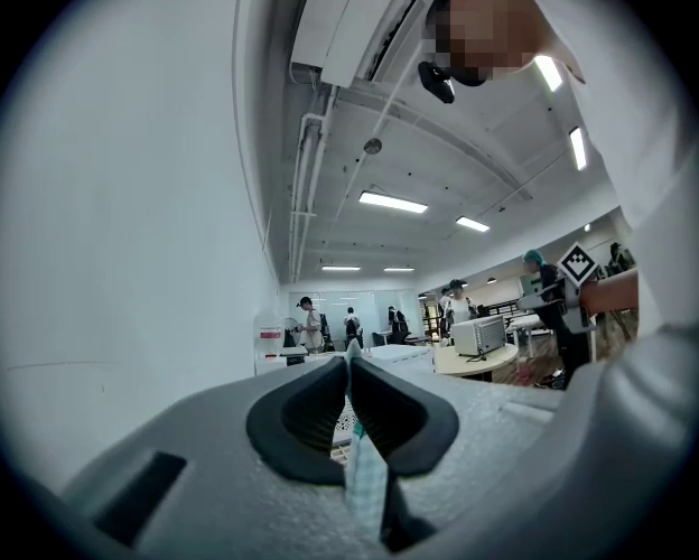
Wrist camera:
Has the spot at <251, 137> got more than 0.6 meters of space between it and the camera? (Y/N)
Y
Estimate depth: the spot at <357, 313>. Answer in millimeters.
Approx. 5422 millimeters
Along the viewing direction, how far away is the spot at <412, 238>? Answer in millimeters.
Approx. 5189 millimeters
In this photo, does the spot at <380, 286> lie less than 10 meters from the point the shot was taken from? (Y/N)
Y
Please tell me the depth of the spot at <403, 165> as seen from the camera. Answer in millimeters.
Approx. 2583 millimeters
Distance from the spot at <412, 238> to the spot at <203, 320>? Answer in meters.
Approx. 5.553 meters
